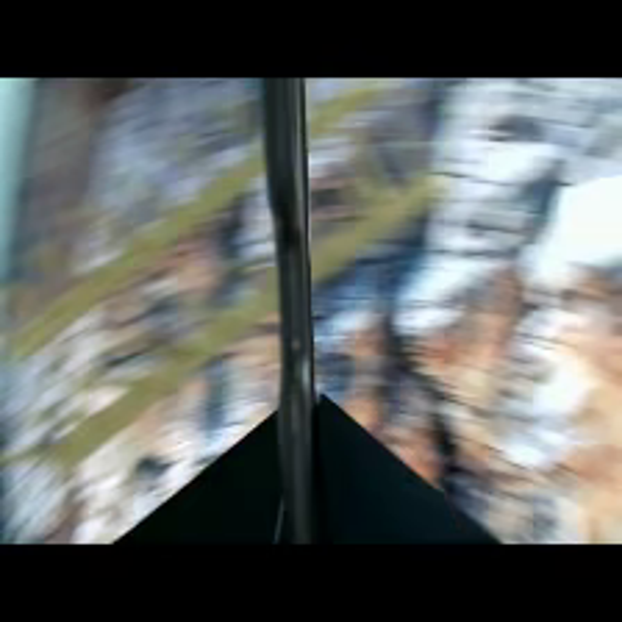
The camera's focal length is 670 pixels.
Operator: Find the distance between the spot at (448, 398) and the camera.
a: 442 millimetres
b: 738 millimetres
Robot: a
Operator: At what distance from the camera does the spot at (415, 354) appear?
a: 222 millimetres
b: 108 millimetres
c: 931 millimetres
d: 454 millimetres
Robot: d
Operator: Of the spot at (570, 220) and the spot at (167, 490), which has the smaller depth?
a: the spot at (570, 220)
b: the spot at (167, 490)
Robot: a
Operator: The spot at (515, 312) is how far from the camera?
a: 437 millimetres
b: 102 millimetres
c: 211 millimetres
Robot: a
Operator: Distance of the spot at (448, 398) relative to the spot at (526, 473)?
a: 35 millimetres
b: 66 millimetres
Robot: b
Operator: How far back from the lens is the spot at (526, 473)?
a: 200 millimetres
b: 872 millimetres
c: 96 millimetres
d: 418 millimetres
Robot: d
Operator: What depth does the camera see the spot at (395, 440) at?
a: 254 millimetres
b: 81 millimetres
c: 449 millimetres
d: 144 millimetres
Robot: c
